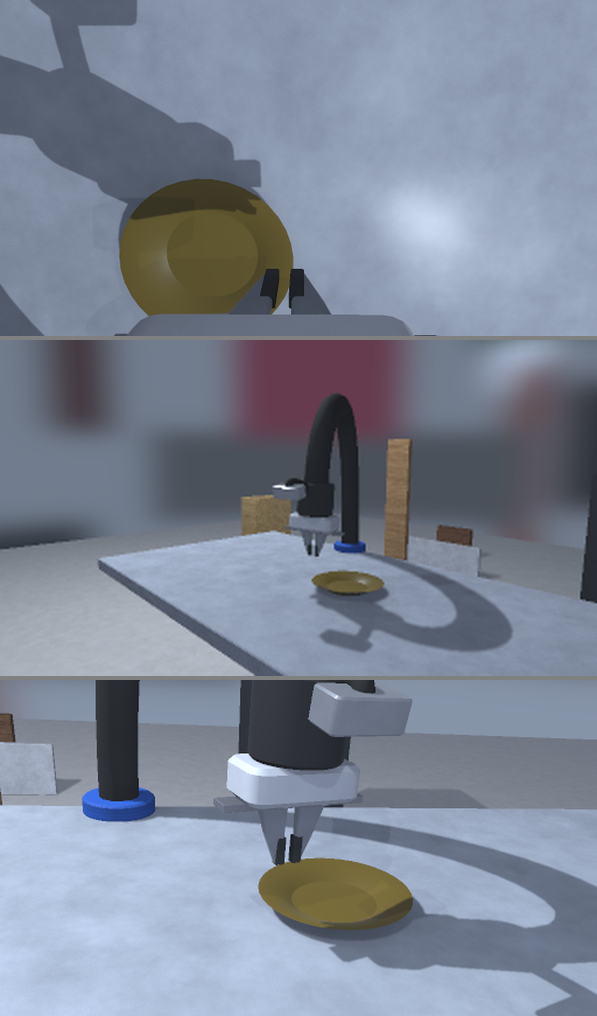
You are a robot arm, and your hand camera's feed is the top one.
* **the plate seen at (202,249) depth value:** 19 cm
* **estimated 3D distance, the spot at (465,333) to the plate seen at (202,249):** 27 cm
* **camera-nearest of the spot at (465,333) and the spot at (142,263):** the spot at (142,263)
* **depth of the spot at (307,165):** 19 cm
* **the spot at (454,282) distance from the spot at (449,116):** 16 cm
